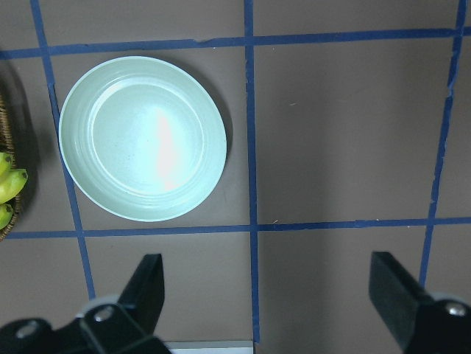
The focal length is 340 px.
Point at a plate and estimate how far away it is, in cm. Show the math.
Pixel: (143, 143)
Edges: (81, 77), (203, 200)
Size in pixels = √((203 - 81)² + (200 - 77)²) = 173 px
True size ≈ 19.8 cm
Depth = focal length × true size / size in pixels = 340 × 19.8 / 173 = 38.9 cm
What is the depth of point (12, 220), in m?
0.423
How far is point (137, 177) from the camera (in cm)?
44.1
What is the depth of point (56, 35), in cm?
39.3
